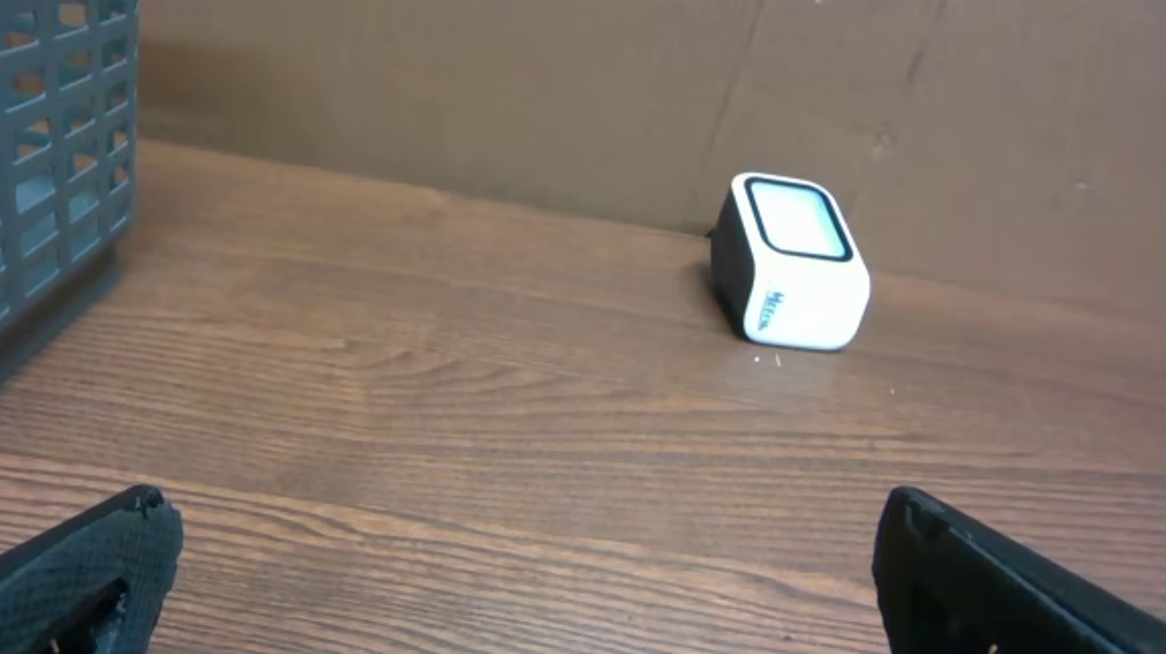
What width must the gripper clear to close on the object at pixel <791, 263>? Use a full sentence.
The object at pixel <791, 263> is approximately 11.4 centimeters in width.
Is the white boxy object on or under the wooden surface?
On
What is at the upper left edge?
A grey lattice plastic basket
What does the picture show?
A small white and black device with a screen-like panel stands on a wooden surface, with a grey lattice basket at the left and two dark gripper fingers at the bottom.
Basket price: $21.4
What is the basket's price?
$21.4
